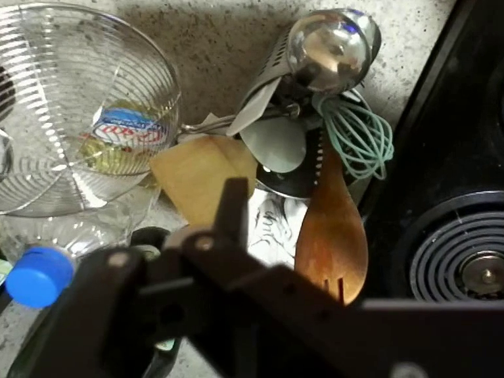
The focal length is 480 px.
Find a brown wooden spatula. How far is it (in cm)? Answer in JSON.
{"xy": [332, 226], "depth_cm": 38.0}
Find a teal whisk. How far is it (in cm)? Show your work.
Location: (359, 131)
Edges: (333, 147), (386, 120)
Size in pixels = sqrt((386 - 333)^2 + (147 - 120)^2) = 59 px
Real size: about 4.6 cm
Depth = focal length * real size / size in pixels = 480 * 4.6 / 59 = 37.4 cm
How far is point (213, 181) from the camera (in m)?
0.333
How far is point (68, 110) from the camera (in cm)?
27.6
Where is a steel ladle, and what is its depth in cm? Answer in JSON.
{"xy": [332, 48], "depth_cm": 31.9}
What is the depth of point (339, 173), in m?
0.411
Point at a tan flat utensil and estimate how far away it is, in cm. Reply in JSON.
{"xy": [204, 174], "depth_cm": 32.9}
